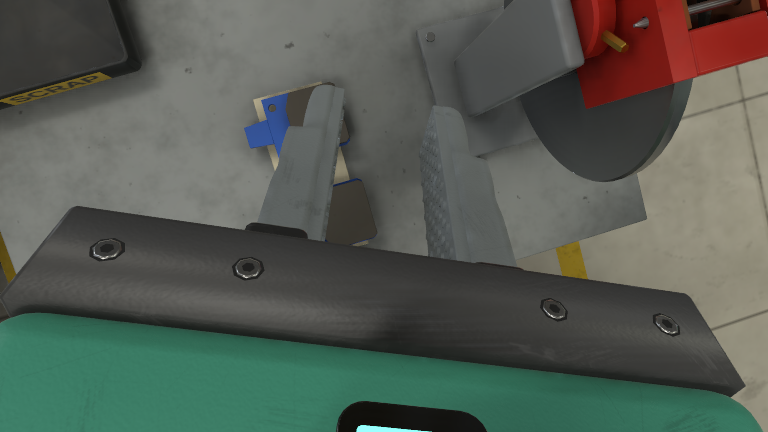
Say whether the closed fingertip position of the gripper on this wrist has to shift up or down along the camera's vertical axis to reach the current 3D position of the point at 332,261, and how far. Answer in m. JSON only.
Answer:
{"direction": "down", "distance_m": 0.040}

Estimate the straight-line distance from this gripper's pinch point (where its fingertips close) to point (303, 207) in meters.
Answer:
0.068

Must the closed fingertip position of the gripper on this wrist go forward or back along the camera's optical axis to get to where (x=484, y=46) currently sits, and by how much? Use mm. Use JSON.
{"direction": "forward", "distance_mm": 222}

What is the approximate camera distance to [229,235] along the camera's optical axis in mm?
77

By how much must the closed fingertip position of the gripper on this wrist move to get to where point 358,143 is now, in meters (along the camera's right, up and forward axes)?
(-0.026, 0.041, 0.315)

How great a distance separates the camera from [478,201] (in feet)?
0.390

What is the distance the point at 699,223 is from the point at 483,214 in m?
1.513

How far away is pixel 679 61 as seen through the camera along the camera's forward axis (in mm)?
233

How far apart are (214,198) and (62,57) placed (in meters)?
0.188

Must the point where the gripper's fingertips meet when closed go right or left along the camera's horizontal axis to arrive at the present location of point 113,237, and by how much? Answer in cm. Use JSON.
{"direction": "left", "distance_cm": 4.2}

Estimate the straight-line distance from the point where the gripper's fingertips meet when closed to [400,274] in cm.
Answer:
9.4

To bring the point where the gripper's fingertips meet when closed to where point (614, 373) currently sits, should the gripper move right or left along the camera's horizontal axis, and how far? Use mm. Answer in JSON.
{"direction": "right", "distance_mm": 35}

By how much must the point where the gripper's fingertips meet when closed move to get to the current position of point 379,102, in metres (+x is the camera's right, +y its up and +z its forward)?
(-0.005, 0.083, 0.314)

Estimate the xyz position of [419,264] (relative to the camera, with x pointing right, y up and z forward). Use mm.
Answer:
(6, -8, 80)

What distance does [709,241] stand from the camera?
1349mm

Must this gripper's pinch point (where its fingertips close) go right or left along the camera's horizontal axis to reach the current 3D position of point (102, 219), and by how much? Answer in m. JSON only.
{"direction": "left", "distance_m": 0.045}

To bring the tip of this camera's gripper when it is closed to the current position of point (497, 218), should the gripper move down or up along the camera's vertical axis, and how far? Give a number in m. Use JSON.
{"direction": "down", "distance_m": 0.033}

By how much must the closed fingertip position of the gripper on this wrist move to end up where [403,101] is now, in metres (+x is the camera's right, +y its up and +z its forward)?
(0.020, 0.085, 0.317)

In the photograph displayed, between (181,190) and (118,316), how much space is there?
1.415ft

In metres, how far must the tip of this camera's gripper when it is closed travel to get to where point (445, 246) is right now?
0.066
